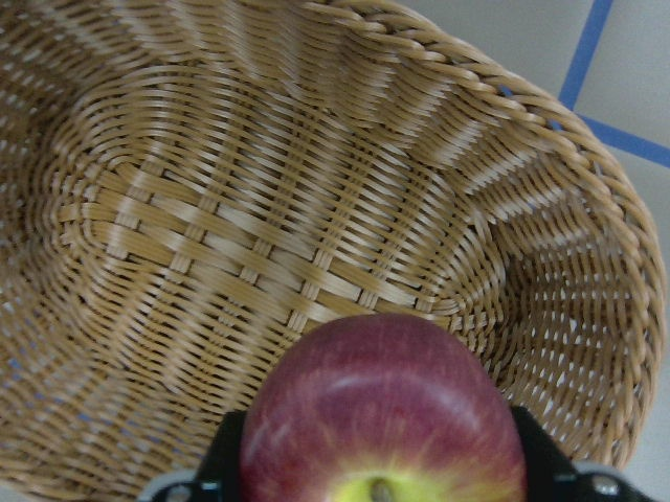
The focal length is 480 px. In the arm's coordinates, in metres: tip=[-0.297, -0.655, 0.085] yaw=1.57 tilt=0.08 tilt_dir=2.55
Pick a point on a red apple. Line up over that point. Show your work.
Red apple: pixel (378, 410)
Going straight down, the gripper lands at: (356, 366)
Error right in the image ≈ -0.004 m
Error up in the image ≈ 0.025 m (as if seen from straight overhead; perspective puts the point's pixel below the landing spot)
Image right, in the arm's axes = (cos(yaw), sin(yaw)) = (cos(1.57), sin(1.57)) = (0.001, 1.000)
Image up, in the arm's axes = (-sin(yaw), cos(yaw)) = (-1.000, 0.001)
Move = error right × image right + error up × image up = -0.004 × (0.001, 1.000) + 0.025 × (-1.000, 0.001) = (-0.025, -0.004) m
New position = tip + move = (-0.297, -0.655) + (-0.025, -0.004) = (-0.322, -0.659) m
Length of the move = √((-0.025)² + (-0.004)²) = 0.025 m
Already lined up (within 0.02 m)? 0.025 ≥ 0.02, so no
